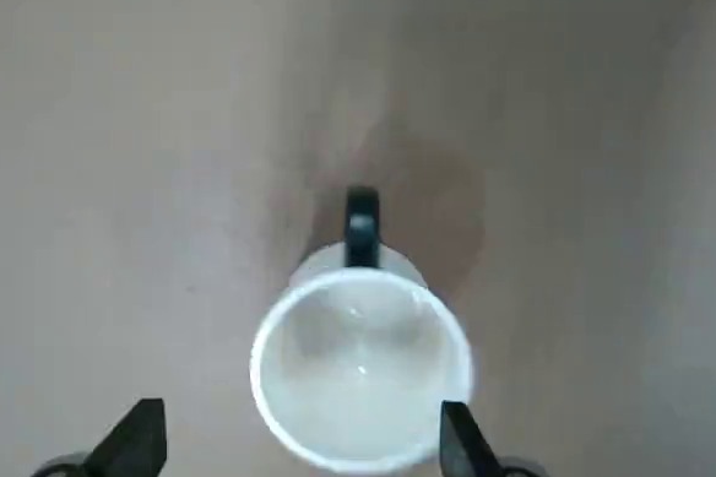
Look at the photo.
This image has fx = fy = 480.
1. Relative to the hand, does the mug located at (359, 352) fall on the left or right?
That's right.
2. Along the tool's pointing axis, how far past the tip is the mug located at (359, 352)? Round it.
About 13cm.
